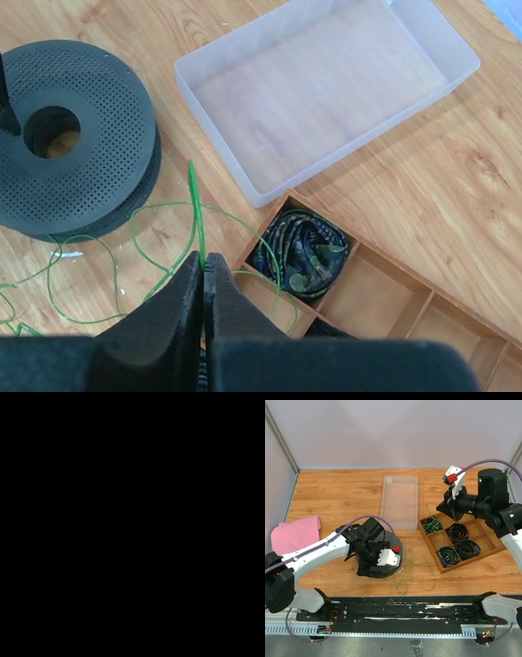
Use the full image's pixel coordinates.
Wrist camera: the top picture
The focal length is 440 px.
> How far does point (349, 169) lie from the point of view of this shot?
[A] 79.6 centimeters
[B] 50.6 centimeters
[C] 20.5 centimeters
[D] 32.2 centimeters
[B]
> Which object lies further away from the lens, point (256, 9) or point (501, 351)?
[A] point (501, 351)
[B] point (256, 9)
[B]
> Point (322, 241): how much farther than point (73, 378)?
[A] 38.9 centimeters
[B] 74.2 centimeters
[A]
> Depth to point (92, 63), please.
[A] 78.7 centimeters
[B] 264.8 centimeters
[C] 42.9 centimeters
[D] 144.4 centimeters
[C]
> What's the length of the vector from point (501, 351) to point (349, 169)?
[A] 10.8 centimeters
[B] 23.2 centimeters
[B]
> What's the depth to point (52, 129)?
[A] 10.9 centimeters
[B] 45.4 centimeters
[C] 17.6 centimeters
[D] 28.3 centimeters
[B]
